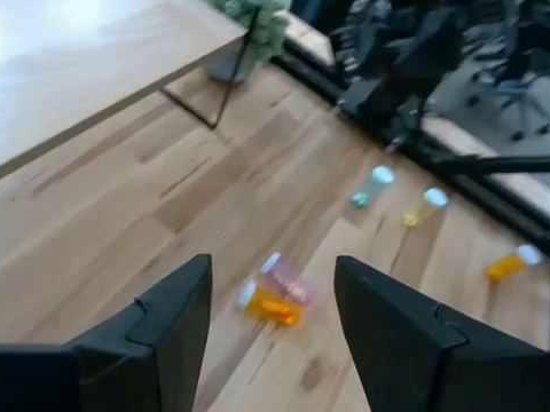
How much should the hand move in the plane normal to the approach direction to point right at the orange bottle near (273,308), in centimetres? right: 1.6 cm / down: 17.0 cm
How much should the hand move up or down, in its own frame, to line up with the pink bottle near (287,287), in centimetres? down: 16.6 cm
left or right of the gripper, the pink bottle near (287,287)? right
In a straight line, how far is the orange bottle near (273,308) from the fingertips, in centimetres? roughly 28.3 cm
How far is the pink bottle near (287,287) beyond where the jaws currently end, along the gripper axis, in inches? roughly 10.2 in
